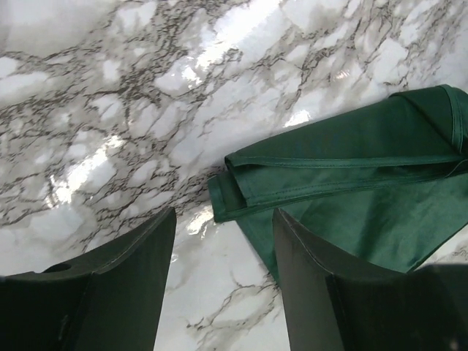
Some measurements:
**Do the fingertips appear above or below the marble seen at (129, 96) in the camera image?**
Below

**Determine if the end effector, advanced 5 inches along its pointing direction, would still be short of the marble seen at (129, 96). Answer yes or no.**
No

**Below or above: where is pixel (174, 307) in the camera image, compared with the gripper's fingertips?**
Below

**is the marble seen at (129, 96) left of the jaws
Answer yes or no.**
Yes

